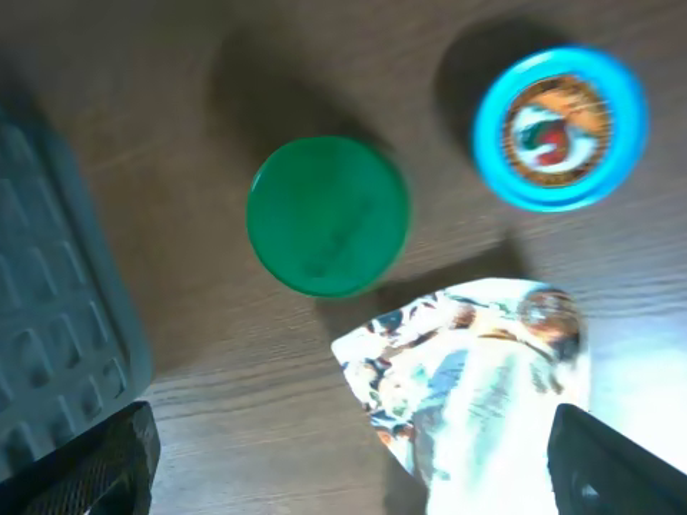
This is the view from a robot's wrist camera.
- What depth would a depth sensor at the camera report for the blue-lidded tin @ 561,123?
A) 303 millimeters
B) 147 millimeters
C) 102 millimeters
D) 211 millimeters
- D
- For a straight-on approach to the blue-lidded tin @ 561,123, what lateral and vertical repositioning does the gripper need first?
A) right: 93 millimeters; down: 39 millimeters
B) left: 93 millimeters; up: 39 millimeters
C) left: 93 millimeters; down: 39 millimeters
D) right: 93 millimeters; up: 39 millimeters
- D
